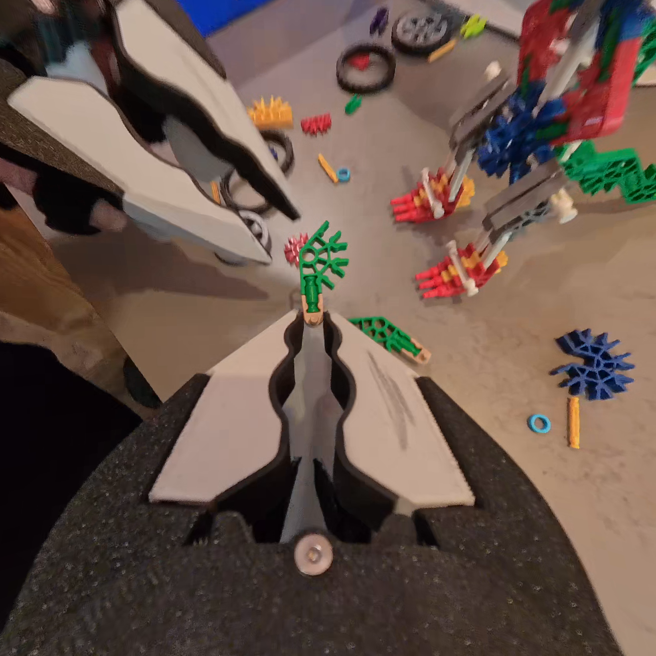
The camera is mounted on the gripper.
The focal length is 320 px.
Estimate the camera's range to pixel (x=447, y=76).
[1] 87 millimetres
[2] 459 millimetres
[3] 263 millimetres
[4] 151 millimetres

3

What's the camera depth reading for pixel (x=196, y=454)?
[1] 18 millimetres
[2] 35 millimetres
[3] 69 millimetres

3

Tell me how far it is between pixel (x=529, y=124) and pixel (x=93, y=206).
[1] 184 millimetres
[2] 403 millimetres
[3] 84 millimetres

1

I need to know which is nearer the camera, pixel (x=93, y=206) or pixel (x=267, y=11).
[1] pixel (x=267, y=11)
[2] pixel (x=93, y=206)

2

